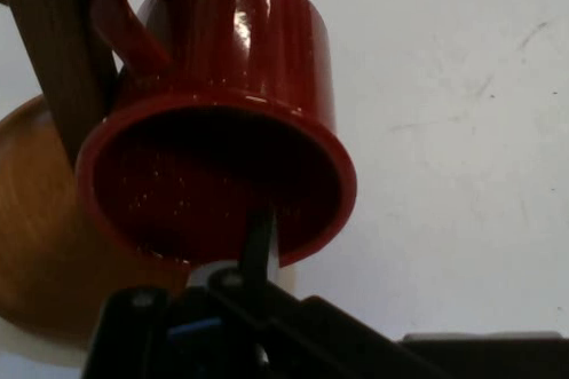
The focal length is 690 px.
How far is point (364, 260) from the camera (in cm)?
32.9
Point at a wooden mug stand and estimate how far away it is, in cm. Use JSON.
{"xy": [32, 257], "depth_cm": 31.4}
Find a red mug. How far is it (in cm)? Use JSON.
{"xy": [215, 133], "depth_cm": 31.8}
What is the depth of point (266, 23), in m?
0.257
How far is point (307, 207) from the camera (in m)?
0.278
